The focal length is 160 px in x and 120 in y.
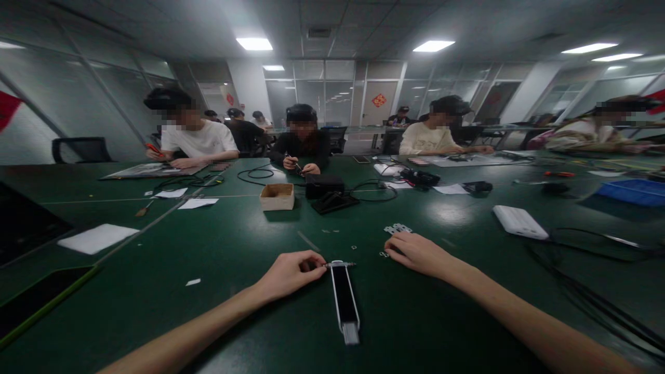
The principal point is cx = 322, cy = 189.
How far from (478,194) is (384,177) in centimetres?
35.5

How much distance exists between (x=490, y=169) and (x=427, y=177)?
472 millimetres

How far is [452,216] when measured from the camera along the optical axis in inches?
19.98

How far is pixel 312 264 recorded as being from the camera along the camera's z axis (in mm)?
325

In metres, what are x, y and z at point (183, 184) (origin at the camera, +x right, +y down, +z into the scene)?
(-0.601, -0.028, 0.715)

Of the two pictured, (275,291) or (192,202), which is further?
(192,202)

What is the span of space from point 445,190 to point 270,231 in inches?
27.31

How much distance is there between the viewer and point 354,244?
1.284 feet

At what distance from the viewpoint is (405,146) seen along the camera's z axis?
1.307 m

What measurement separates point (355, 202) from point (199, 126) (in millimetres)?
1201

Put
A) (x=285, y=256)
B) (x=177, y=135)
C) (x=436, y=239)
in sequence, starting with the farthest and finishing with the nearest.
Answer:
(x=177, y=135), (x=436, y=239), (x=285, y=256)

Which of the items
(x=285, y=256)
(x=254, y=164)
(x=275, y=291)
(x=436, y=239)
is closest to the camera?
(x=275, y=291)

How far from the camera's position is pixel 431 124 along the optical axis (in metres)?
1.224

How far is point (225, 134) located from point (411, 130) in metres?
1.369

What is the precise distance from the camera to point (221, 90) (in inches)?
201.40

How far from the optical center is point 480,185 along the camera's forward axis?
643mm

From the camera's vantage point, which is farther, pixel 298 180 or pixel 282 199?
pixel 298 180

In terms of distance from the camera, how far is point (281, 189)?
63.0 cm

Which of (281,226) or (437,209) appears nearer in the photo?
(281,226)

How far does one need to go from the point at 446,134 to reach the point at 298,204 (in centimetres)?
152.3

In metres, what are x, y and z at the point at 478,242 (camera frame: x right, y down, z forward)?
(0.373, 0.169, 0.393)

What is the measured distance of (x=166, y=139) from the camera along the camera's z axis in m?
1.115

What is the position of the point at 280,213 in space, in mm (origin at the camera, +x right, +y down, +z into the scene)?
(-133, 101, 533)
